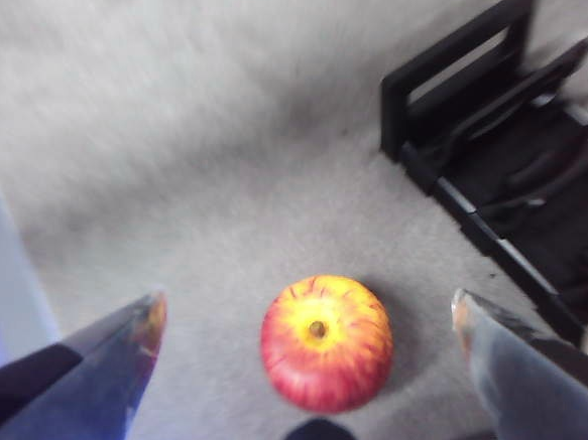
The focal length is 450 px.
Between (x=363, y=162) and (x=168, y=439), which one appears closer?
(x=168, y=439)

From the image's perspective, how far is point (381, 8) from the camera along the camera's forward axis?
378 millimetres

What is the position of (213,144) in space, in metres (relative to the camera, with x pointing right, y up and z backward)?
(-0.062, 0.058, -0.350)

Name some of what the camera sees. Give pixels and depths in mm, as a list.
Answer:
- apple (325,340): 221 mm

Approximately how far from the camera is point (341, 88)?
352mm

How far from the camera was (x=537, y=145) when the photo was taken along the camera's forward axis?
296 millimetres

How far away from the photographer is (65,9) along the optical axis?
441 millimetres

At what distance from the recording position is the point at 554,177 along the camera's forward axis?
0.275 m

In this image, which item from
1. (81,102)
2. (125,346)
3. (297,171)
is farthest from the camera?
(81,102)

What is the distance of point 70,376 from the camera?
0.246 ft

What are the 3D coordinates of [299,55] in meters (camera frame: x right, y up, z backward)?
(0.004, 0.135, -0.371)

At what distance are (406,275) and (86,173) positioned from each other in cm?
25.3

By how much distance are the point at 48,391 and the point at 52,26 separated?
461 millimetres

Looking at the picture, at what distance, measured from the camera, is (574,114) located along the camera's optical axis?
30.2 centimetres

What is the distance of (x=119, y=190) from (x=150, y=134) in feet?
0.169

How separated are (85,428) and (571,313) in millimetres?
246

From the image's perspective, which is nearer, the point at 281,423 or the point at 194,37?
the point at 281,423

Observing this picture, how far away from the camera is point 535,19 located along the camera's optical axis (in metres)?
0.349
